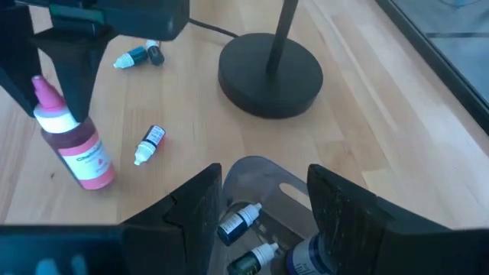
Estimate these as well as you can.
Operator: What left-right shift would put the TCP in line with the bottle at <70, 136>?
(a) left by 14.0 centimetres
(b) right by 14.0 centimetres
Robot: a
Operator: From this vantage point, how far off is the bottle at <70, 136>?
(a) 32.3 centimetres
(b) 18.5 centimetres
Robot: b
